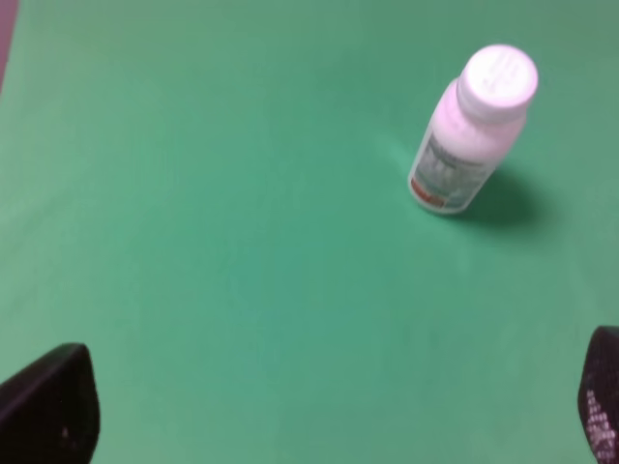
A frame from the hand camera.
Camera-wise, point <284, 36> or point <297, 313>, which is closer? Point <297, 313>
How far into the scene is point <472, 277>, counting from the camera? 17.1 in
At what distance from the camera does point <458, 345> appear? 16.5 in
